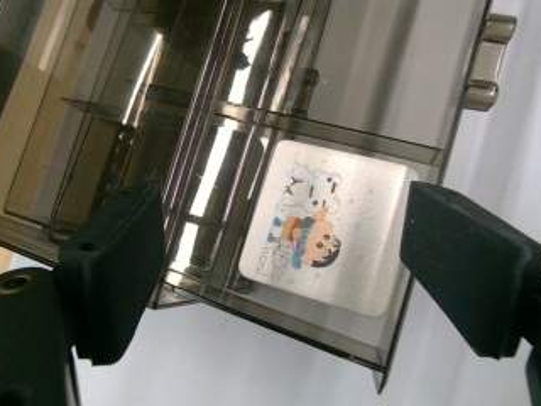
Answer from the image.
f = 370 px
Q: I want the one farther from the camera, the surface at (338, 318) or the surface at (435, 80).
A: the surface at (435, 80)
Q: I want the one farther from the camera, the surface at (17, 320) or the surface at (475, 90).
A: the surface at (475, 90)
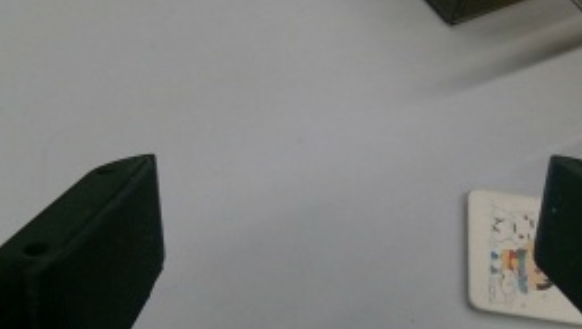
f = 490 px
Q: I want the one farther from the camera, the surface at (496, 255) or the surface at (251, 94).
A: the surface at (251, 94)
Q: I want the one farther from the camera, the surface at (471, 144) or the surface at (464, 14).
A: the surface at (464, 14)
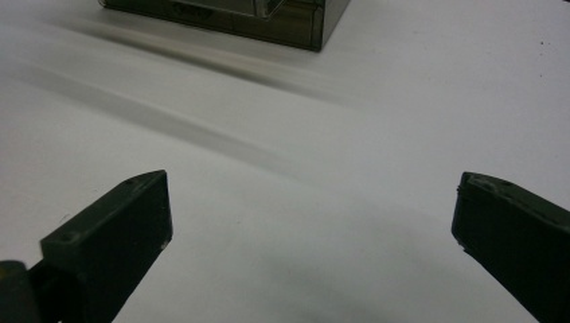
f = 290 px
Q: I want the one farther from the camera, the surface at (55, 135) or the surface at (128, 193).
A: the surface at (55, 135)
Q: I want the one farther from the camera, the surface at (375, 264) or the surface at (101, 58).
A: the surface at (101, 58)
